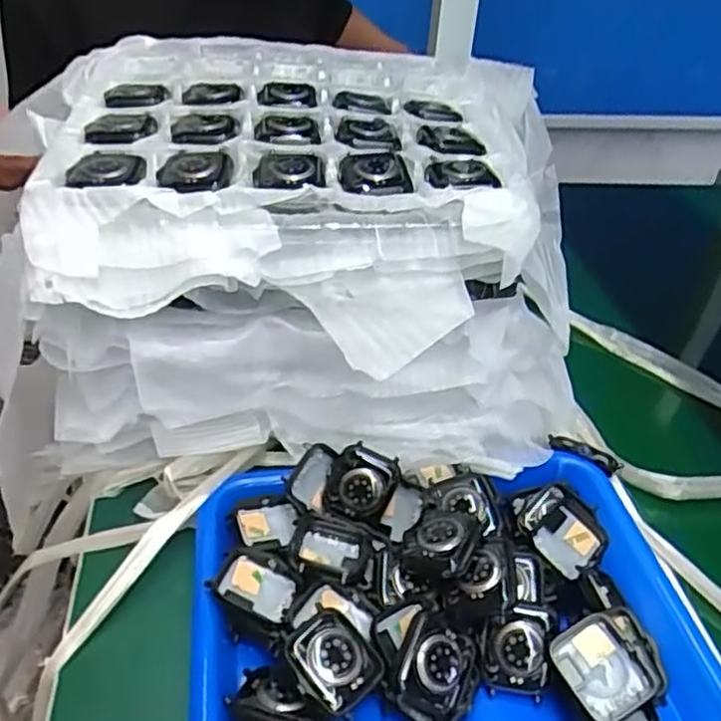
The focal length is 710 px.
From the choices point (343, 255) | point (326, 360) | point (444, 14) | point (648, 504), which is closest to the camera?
point (343, 255)

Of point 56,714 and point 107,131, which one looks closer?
point 56,714

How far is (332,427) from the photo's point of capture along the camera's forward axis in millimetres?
439

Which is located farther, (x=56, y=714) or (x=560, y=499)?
(x=560, y=499)

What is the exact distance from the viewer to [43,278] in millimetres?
342

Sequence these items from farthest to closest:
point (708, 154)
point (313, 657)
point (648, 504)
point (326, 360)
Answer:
point (708, 154), point (648, 504), point (326, 360), point (313, 657)

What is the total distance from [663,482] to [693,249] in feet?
1.894

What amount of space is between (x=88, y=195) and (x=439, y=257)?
183mm

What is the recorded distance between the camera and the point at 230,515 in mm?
405

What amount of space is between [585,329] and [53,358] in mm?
416

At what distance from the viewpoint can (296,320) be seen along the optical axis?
0.399 metres

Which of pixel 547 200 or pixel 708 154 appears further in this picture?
pixel 708 154

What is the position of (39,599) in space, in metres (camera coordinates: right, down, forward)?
(-0.259, 0.192, 0.570)

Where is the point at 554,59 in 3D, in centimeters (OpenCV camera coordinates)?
(28.8, -44.8, 105.1)

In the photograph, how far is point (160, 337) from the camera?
385mm

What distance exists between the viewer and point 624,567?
393 mm

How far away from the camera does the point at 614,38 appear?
107.5 cm

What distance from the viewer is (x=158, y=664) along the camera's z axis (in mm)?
369

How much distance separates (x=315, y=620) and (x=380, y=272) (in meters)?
0.179

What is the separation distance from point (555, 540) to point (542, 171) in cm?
25.3

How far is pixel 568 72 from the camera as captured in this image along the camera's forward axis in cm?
109.9

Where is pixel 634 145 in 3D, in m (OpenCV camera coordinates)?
(0.549, -0.429, 1.413)

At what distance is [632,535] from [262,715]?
0.757 ft
